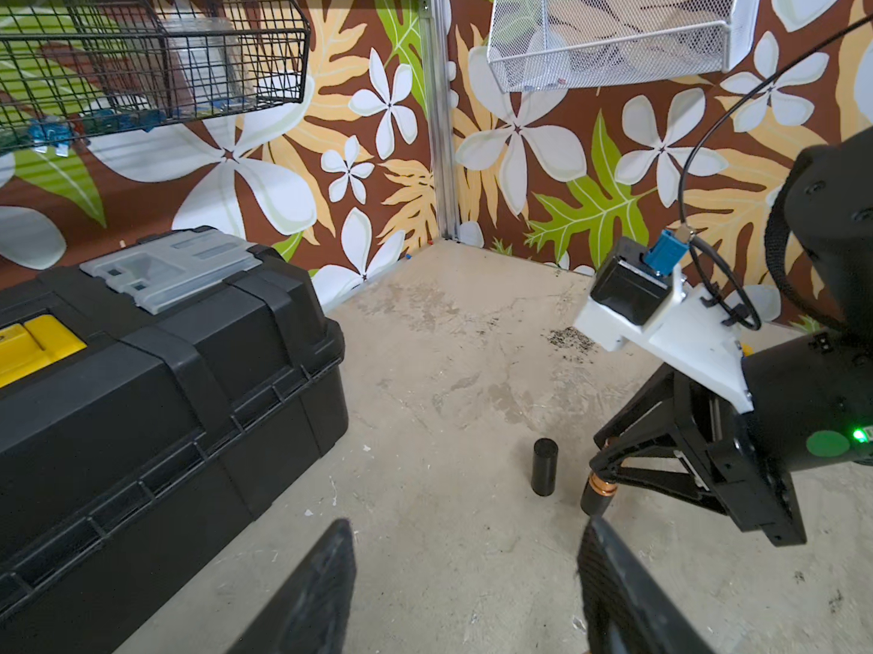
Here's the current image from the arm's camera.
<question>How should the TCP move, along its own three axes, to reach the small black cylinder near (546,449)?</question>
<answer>6.0 centimeters to the right, then 15.3 centimeters down, then 18.3 centimeters forward</answer>
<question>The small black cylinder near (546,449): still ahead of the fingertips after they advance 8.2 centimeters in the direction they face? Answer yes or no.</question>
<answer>Yes</answer>
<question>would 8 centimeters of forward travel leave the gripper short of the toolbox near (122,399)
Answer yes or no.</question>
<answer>Yes</answer>
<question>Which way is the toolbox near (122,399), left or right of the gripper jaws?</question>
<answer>Left</answer>
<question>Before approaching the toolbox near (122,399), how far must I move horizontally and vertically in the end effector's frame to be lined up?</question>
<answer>20.2 centimeters to the left, then 5.9 centimeters down</answer>
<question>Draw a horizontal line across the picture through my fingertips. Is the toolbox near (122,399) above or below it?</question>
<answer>Above</answer>
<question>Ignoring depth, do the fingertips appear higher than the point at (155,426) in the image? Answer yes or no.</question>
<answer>No</answer>
